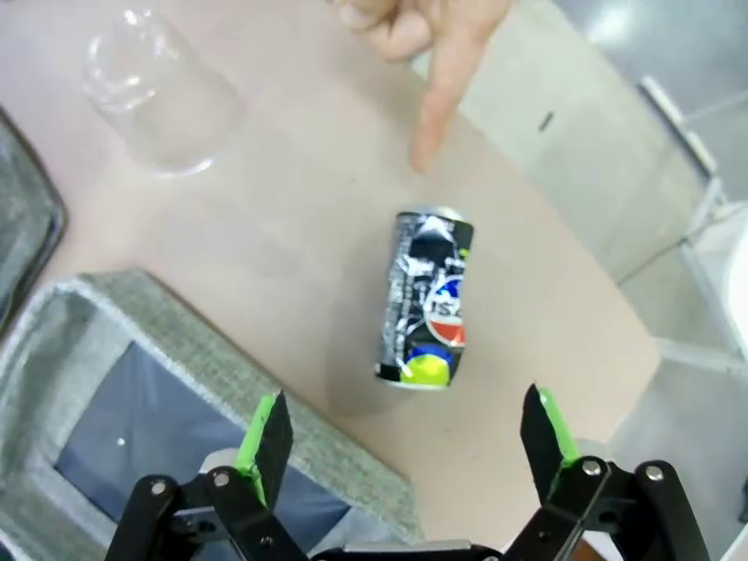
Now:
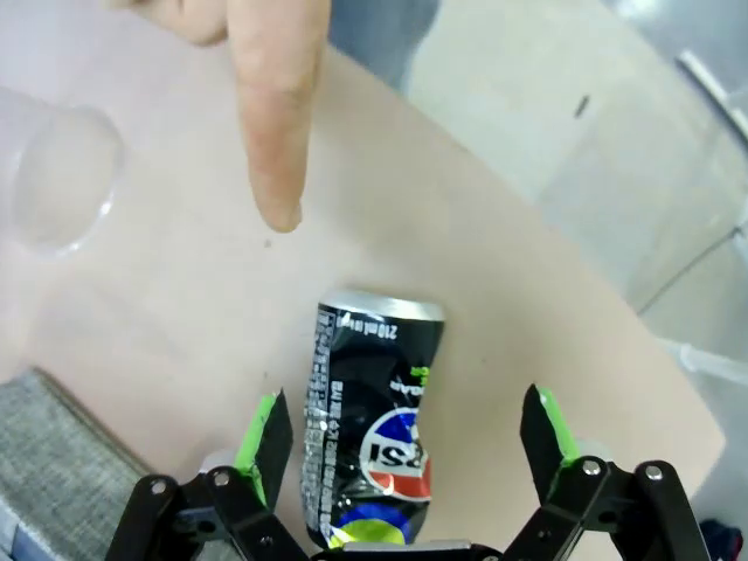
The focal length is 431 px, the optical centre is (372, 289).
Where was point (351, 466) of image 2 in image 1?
[417, 317]
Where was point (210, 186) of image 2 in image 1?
[312, 139]
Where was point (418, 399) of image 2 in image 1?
[463, 270]
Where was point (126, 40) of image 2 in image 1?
[240, 26]
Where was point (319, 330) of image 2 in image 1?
[403, 227]
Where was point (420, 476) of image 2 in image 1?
[460, 325]
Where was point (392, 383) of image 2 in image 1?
[446, 259]
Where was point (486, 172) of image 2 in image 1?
[492, 150]
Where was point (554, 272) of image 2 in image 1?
[533, 216]
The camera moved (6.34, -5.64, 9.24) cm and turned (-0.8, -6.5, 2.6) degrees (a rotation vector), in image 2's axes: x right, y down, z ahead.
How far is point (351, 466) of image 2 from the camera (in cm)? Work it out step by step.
In image 1: (417, 317)
Lens distortion: too large to triangulate
Depth ≈ 15.3 cm
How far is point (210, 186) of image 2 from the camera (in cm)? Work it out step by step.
In image 1: (312, 139)
Lens distortion: too large to triangulate
Depth ≈ 19.3 cm
